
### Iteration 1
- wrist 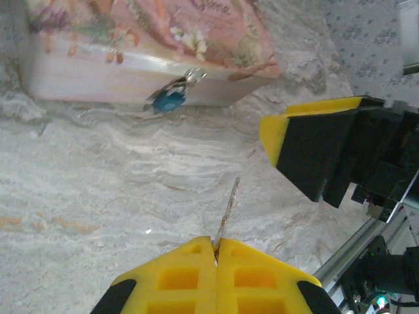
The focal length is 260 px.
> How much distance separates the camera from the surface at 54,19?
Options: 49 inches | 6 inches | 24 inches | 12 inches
6 inches
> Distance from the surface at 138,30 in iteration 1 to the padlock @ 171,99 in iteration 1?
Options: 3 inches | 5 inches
3 inches

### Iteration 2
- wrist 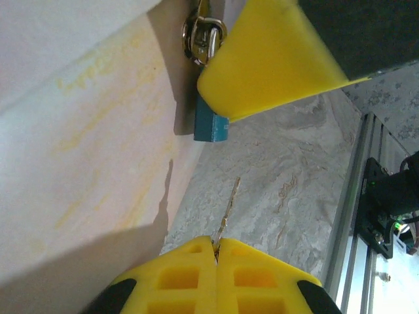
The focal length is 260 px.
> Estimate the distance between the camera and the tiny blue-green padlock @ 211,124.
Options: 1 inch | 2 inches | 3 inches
3 inches
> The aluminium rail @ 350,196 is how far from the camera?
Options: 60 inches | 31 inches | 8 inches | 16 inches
16 inches

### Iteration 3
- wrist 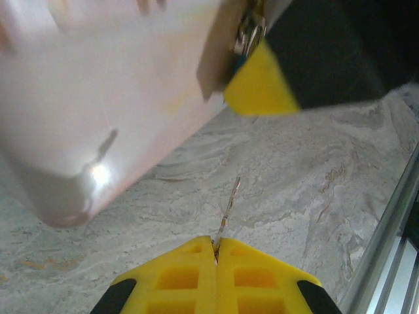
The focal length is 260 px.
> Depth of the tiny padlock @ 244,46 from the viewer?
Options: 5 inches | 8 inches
5 inches
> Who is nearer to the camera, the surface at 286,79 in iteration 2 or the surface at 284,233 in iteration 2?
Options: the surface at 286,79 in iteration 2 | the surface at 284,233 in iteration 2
the surface at 286,79 in iteration 2
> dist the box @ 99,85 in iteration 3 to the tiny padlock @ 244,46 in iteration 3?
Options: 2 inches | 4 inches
4 inches
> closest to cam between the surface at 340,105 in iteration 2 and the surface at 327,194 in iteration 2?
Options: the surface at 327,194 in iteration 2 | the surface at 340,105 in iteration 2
the surface at 327,194 in iteration 2
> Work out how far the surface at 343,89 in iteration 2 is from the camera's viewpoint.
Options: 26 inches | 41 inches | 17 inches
26 inches
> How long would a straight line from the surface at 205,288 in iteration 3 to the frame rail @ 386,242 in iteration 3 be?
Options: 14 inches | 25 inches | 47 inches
14 inches
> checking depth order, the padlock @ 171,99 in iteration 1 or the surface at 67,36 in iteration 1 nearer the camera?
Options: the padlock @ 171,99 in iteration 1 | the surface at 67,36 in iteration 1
the surface at 67,36 in iteration 1
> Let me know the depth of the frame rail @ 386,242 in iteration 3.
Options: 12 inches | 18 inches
12 inches
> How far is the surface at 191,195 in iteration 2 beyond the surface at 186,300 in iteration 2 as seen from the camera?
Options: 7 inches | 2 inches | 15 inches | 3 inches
7 inches
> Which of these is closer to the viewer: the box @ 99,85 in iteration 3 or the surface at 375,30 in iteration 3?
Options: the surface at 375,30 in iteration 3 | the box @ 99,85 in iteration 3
the box @ 99,85 in iteration 3
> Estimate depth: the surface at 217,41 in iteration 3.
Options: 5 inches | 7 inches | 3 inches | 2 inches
5 inches
